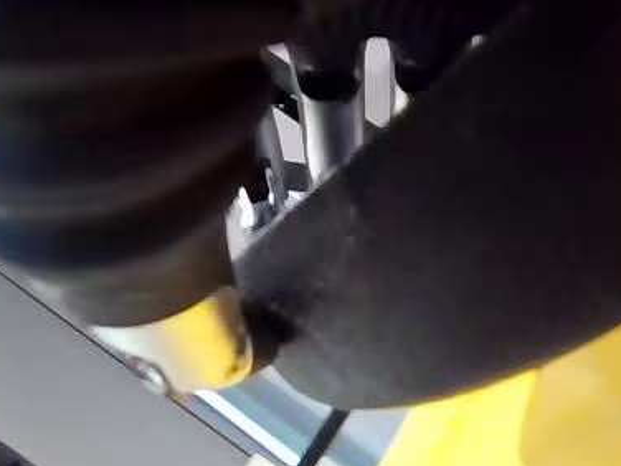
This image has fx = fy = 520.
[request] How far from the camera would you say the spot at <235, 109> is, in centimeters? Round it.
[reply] 7 cm
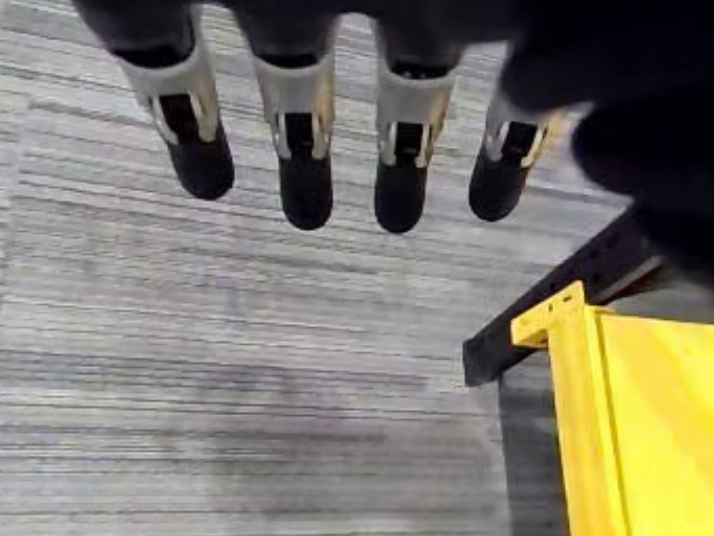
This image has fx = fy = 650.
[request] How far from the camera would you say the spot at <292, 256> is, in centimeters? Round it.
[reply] 64 cm
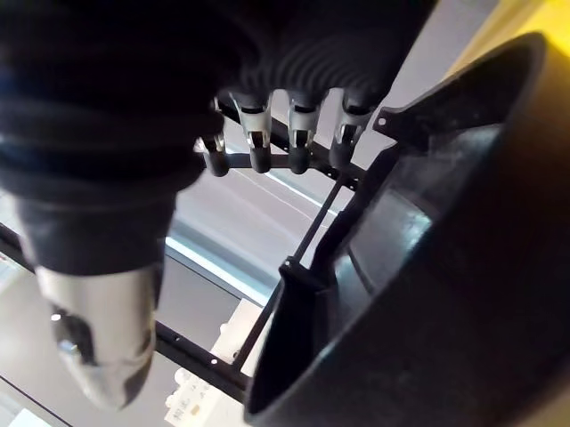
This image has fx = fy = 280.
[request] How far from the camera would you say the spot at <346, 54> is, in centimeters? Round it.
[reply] 8 cm
